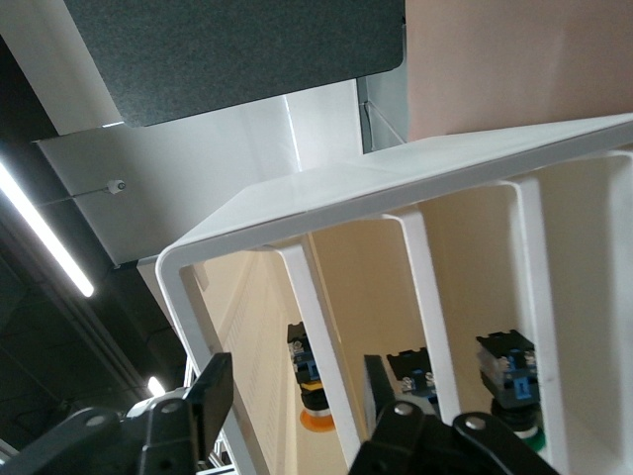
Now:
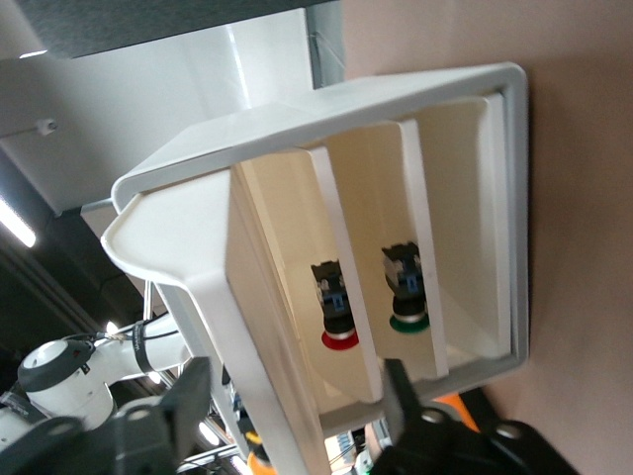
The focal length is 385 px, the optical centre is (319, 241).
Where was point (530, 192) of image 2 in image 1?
out of view
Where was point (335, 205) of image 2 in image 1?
[430, 285]
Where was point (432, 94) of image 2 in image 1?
[564, 147]
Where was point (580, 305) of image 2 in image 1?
out of view
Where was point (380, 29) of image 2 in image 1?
[455, 86]
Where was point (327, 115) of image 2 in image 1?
[425, 173]
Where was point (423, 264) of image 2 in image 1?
[540, 365]
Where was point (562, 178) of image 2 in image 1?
out of view
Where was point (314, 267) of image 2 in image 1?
[390, 358]
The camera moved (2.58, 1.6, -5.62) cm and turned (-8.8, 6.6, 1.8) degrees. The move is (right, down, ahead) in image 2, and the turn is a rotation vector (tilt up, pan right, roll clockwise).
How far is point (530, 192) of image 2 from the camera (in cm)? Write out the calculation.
Match in image 1: out of view, so can't triangulate
Depth by eye ≈ 30.6 cm
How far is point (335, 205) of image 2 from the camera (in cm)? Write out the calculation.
Match in image 1: (430, 285)
Lens distortion: small
Without the rotation = (430, 285) rotated by (8.8, -6.6, -1.8) degrees = (383, 223)
Shift in x = 383 − 335 = 48 px
Pixels from centre = 383 − 319 = 64 px
Depth = (focal length × move right − pixels from centre × move ahead) / shift = (385 × 2.58 − 64 × (-5.62)) / 48 = (993.3 − (-359.68)) / 48 = 1352.98 / 48 = 28.2 cm
